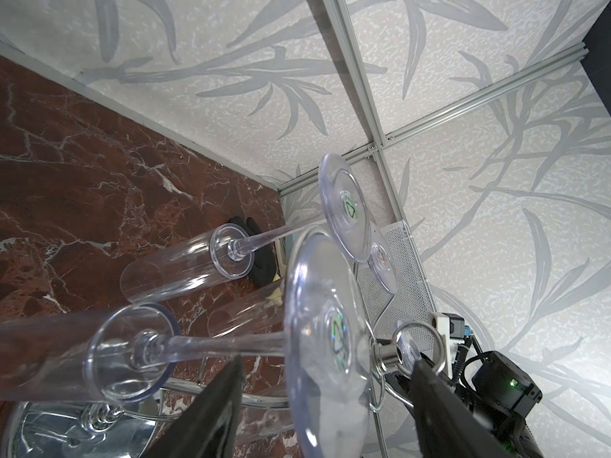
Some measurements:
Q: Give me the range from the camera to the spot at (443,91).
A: Roughly 68.3 cm
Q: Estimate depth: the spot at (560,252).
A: Roughly 62.2 cm
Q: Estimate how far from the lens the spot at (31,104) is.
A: Roughly 35.1 cm
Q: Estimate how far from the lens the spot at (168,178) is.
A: Roughly 50.4 cm
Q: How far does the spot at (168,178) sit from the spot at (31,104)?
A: Roughly 18.6 cm
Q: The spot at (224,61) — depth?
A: Roughly 46.4 cm
